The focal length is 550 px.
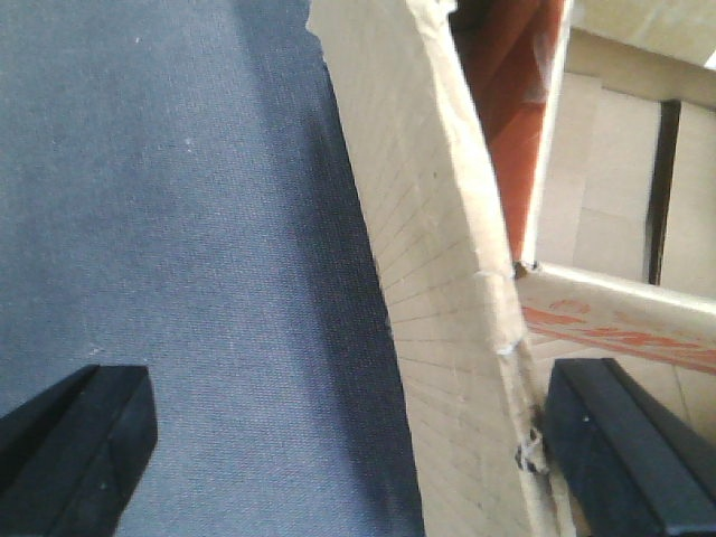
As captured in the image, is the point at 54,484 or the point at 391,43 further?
the point at 391,43

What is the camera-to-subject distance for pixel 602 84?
0.342 meters

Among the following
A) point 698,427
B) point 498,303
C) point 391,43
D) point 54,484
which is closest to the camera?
point 54,484

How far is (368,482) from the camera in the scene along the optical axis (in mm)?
280

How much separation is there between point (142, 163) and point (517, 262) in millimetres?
230

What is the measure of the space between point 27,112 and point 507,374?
310mm

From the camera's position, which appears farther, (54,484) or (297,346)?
(297,346)

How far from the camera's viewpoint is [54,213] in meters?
0.300

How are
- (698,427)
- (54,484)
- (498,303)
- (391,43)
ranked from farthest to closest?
(698,427) > (391,43) > (498,303) > (54,484)

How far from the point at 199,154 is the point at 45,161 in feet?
0.269

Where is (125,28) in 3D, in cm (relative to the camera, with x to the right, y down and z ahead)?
(-13.0, -12.8, 33.2)

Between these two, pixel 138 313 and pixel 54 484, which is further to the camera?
pixel 138 313

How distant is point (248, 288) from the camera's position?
1.017ft

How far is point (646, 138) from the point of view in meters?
0.338

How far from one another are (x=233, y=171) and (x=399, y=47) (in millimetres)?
208

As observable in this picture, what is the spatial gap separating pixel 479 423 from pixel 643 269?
23.6cm

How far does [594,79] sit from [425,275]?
0.260 m

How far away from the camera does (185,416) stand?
0.939ft

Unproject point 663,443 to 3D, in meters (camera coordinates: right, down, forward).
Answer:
(0.045, 0.029, 0.079)

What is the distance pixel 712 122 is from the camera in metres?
0.345

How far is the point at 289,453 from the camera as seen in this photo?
288mm

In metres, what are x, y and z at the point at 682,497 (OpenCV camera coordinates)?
(0.042, 0.032, 0.070)

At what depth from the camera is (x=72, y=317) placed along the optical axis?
29.6 centimetres
